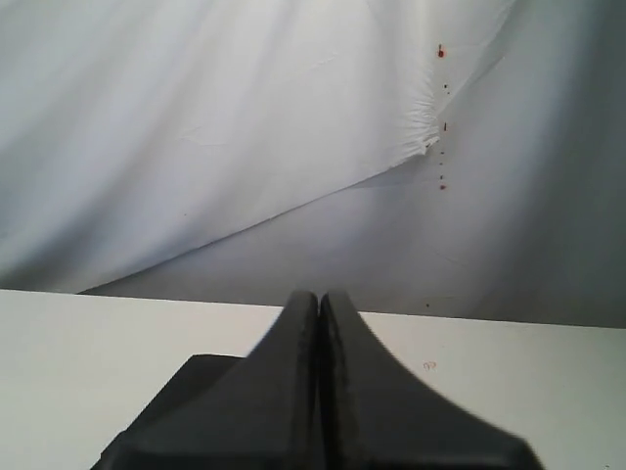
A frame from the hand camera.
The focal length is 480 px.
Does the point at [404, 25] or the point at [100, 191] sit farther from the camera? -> The point at [100, 191]
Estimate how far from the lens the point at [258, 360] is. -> 8.1 cm
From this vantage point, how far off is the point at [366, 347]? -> 8.7 cm
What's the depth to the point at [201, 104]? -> 95.3 cm
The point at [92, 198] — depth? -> 103.3 cm
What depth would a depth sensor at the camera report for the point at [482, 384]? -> 55.2 cm
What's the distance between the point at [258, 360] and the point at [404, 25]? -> 87.3 cm
